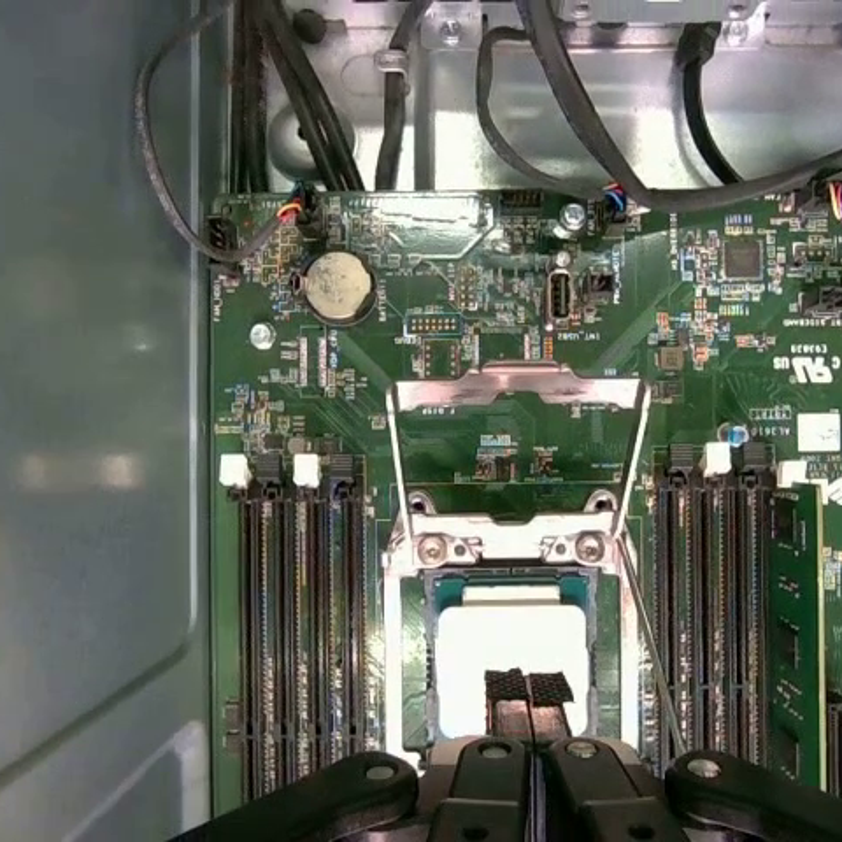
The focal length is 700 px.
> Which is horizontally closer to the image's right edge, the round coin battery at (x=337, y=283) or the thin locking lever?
the thin locking lever
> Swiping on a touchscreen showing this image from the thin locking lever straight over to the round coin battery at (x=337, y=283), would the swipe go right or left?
left
